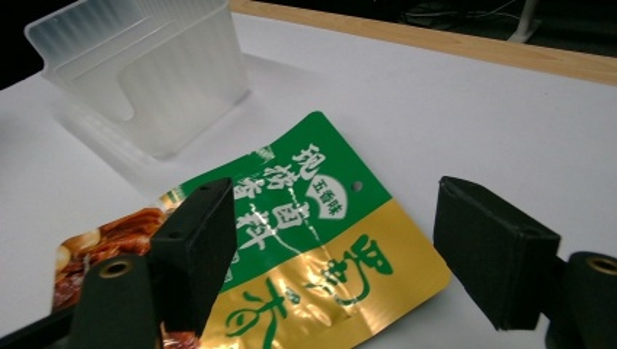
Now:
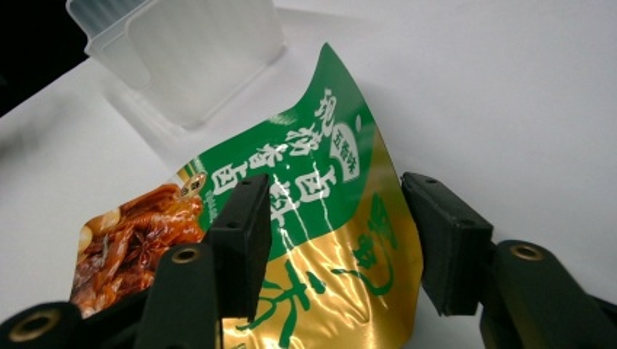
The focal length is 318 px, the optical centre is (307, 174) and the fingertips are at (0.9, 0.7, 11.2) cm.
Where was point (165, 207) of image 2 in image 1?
[151, 230]
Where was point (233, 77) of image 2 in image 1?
[204, 115]
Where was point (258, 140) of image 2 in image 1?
[237, 173]
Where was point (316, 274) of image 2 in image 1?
[292, 288]
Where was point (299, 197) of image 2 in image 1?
[276, 224]
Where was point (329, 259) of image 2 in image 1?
[303, 276]
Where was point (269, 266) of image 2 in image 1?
[252, 283]
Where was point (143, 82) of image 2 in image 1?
[124, 116]
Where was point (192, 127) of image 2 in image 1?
[164, 157]
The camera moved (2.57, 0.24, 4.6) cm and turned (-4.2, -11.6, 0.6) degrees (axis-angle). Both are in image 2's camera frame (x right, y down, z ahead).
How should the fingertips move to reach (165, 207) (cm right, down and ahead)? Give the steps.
Match in image 1: (151, 230)
Lens distortion: small
With the camera's turn undone = (151, 230) rotated by (4.2, 11.6, -0.6) degrees = (226, 204)
Shift in x = 226 - 165 = 61 px
Pixels from centre = 226 - 307 = -81 px
Depth = (focal length * move right - pixels from centre * move ahead) / shift = (318 * 2.57 - (-81) * 4.6) / 61 = (817.26 - (-372.6)) / 61 = 1189.86 / 61 = 19.5 cm
Right of the camera = (x - centre x) * depth / focal length = (165 - 307) * 19.5 / 318 = -8.7 cm
Down from the camera = (y - centre y) * depth / focal length = (207 - 174) * 19.5 / 318 = 2.0 cm
Offset = (right, down, depth) - fingertips = (-8.7, 2.0, 19.5) - (0.9, 0.7, 11.2) = (-9.6, 1.3, 8.3) cm
Is that point where the fingertips would close? no
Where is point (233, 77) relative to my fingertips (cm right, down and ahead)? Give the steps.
Match in image 1: (204, 115)
Lens distortion: small
With the camera's turn undone = (204, 115) rotated by (4.2, 11.6, -0.6) degrees = (270, 94)
Shift in x = 270 - 233 = 37 px
Pixels from centre = 270 - 307 = -37 px
Depth = (focal length * move right - pixels from centre * move ahead) / shift = (318 * 2.57 - (-37) * 4.6) / 37 = (817.26 - (-170.2)) / 37 = 987.46 / 37 = 26.7 cm
Right of the camera = (x - centre x) * depth / focal length = (233 - 307) * 26.7 / 318 = -6.2 cm
Down from the camera = (y - centre y) * depth / focal length = (77 - 174) * 26.7 / 318 = -8.1 cm
Offset = (right, down, depth) - fingertips = (-6.2, -8.1, 26.7) - (0.9, 0.7, 11.2) = (-7.1, -8.8, 15.5) cm
Is that point where the fingertips would close? no
